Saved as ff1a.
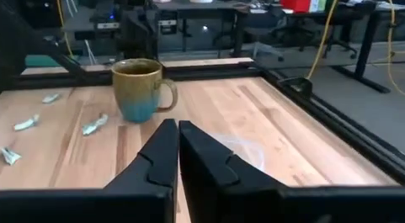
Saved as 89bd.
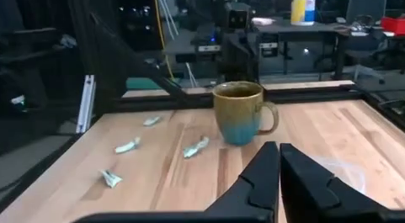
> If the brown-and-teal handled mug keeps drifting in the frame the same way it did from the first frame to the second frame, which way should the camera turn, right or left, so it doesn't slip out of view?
right
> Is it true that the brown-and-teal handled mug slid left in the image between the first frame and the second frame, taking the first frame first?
no
